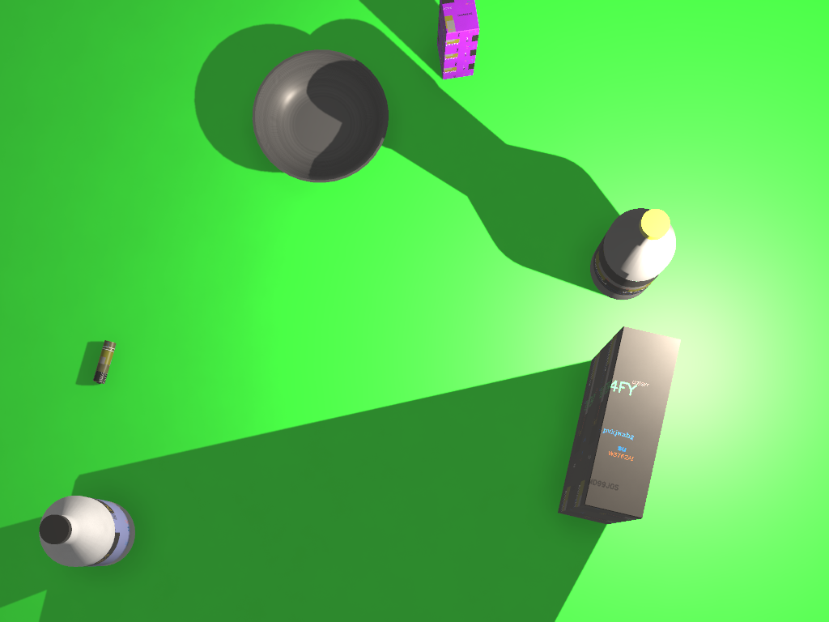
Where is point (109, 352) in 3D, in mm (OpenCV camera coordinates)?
(-360, 49, 2168)

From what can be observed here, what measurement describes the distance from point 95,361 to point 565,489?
57.5 centimetres

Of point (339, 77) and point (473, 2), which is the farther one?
point (339, 77)

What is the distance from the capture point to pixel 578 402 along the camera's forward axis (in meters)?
2.176

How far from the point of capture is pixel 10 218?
2.202 meters

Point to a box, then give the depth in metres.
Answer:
(457, 37), 2.054 metres

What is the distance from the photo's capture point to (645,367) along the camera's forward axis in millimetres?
1858

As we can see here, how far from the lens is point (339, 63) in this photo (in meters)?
2.196

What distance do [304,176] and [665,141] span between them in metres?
0.439

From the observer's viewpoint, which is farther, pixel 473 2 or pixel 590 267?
pixel 590 267

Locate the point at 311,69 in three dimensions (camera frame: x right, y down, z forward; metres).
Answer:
(-0.124, -0.290, 2.205)

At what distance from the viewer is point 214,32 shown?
2234 millimetres

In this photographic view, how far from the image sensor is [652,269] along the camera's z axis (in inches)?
78.68

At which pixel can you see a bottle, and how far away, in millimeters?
(86, 532), 1926 millimeters

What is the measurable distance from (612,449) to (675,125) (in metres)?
0.534

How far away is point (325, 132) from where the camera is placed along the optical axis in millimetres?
2214

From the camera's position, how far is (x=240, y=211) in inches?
86.79

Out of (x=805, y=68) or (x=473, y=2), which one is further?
(x=805, y=68)

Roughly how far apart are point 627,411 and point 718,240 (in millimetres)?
425
